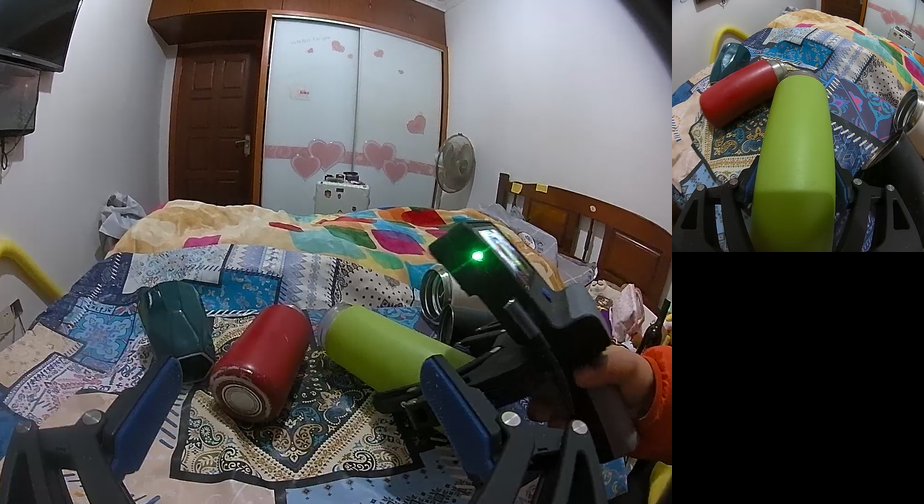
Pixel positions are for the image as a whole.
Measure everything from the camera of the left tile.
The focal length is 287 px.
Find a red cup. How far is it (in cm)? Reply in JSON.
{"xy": [258, 367], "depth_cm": 19.3}
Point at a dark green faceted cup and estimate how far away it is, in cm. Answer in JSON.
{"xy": [177, 327], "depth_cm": 23.6}
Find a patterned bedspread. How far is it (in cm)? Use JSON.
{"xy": [217, 496], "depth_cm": 13.5}
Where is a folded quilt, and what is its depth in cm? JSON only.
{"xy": [254, 227], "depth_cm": 70.7}
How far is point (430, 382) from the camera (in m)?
0.099
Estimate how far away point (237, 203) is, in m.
2.709
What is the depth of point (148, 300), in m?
0.257
